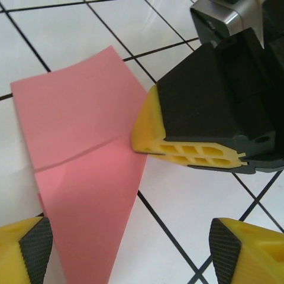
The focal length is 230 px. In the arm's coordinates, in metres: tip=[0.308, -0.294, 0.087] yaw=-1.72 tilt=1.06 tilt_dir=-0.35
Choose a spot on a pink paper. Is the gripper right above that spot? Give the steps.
Pink paper: pixel (81, 124)
Spot straight below the gripper: (90, 253)
Gap right in the picture ≈ -0.017 m
Gap up in the picture ≈ 0.101 m
Picture right, in the arm's axes = (cos(yaw), sin(yaw)) = (cos(-1.72), sin(-1.72)) = (-0.149, -0.989)
Picture up, in the arm's axes = (-sin(yaw), cos(yaw)) = (0.989, -0.149)
Move = gap right · picture right + gap up · picture up = -0.017 · (-0.149, -0.989) + 0.101 · (0.989, -0.149) = (0.102, 0.002) m
Target = tip + move = (0.308, -0.294) + (0.102, 0.002) = (0.410, -0.292) m
Distance to move = √(0.102² + 0.002²) = 0.102 m
Lined up (within 0.02 m)? 0.102 ≥ 0.02, so no
